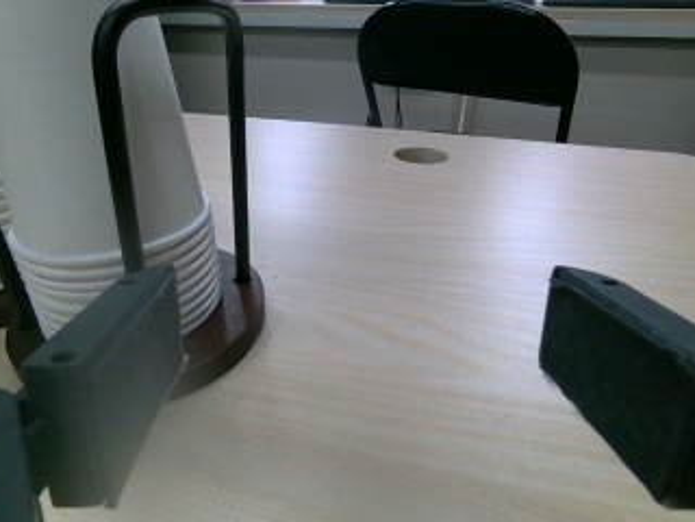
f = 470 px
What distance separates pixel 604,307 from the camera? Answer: Approx. 8.3 centimetres.
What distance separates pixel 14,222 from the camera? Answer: Approx. 15.7 centimetres.
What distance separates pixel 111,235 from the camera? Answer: Approx. 15.2 centimetres.
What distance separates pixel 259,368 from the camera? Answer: Approx. 18.9 centimetres.
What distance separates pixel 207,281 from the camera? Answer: Approx. 18.9 centimetres.
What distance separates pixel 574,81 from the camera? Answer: Approx. 83.7 centimetres.
